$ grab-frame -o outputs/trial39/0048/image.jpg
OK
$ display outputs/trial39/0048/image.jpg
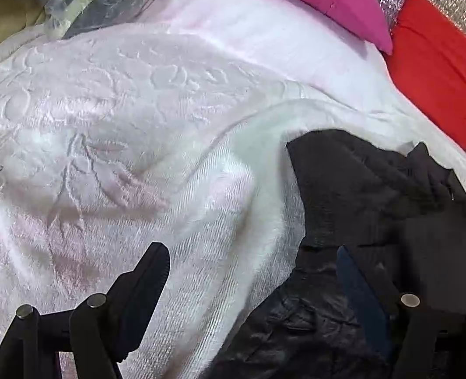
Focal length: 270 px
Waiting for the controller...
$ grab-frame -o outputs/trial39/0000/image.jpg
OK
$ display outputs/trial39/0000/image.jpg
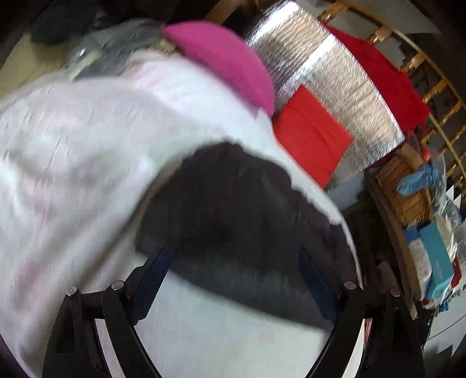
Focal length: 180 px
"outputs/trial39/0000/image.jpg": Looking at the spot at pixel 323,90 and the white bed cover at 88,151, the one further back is the spot at pixel 323,90.
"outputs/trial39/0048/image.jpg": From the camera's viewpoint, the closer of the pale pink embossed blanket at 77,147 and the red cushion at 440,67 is the pale pink embossed blanket.
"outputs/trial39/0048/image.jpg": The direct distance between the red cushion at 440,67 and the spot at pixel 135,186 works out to 78.6 cm.
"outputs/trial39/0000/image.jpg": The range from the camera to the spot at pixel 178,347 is 13.2 cm.
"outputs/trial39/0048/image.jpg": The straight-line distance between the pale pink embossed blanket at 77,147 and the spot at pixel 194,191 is 11.1 cm.
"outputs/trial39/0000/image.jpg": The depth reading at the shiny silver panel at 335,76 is 60.4 cm.
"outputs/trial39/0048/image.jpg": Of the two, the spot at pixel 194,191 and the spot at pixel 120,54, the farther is the spot at pixel 120,54.
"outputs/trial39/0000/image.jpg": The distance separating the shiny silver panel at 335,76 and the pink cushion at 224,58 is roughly 62.7 cm.
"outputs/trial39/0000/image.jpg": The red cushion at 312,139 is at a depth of 70.5 cm.
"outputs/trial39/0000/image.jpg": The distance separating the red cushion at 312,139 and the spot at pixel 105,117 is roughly 75.6 cm.
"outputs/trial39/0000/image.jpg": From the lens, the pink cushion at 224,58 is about 35.3 cm away.
